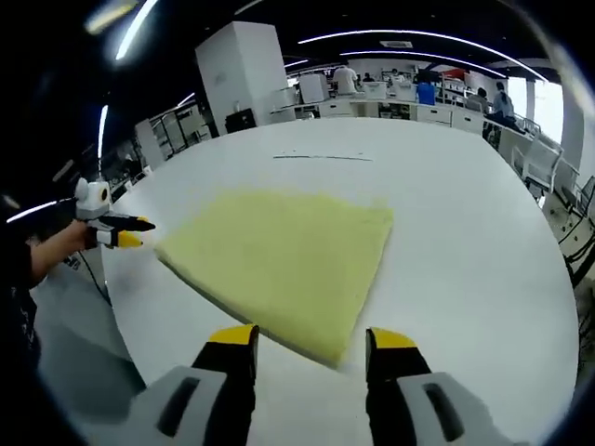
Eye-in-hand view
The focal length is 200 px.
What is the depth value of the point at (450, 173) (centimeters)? 31.6
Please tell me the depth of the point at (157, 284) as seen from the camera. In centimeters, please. 24.2
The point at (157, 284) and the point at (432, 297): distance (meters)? 0.374
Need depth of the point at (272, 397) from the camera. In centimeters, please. 12.4
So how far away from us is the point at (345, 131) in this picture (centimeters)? 63.1
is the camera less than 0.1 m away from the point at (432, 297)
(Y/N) N
